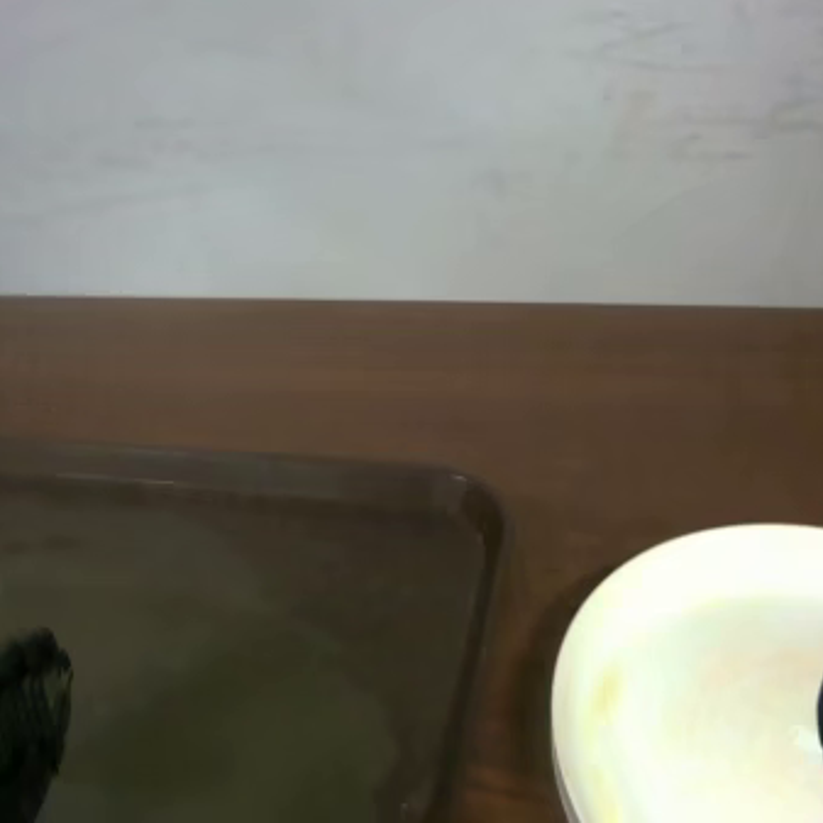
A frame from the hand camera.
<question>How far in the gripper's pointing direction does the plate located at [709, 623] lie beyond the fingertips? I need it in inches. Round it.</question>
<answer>~7 inches</answer>
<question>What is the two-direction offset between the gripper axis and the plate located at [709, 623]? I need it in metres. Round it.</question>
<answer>0.10 metres right, then 0.14 metres down</answer>
